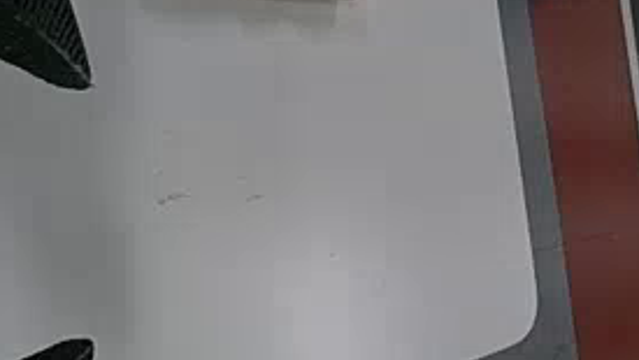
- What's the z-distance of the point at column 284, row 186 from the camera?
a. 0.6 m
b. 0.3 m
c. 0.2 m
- b
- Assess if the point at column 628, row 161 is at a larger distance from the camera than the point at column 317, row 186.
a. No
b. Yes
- b
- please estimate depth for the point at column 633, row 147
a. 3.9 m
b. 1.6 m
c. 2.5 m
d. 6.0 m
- c
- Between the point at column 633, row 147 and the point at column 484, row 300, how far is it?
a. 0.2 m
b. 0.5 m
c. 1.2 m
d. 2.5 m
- d
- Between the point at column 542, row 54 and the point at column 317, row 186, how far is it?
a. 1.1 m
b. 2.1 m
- b
